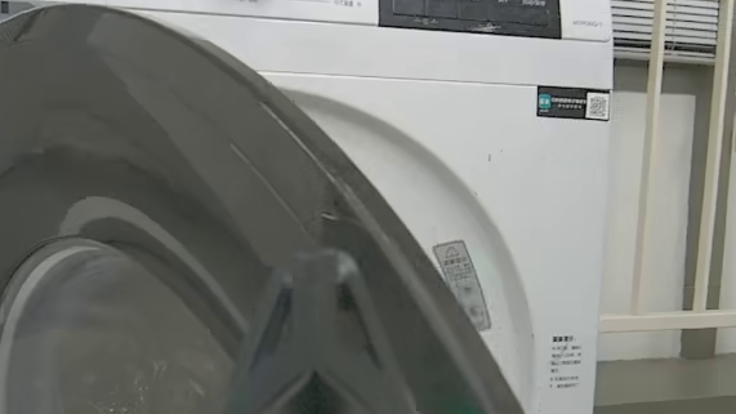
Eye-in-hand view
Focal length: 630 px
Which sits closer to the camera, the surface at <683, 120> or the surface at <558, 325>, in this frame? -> The surface at <558, 325>.
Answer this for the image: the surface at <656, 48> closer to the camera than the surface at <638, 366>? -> Yes.
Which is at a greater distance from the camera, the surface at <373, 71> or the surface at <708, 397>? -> The surface at <708, 397>.
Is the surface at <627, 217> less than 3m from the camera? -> Yes.
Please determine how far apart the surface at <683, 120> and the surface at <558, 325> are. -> 1.13m.
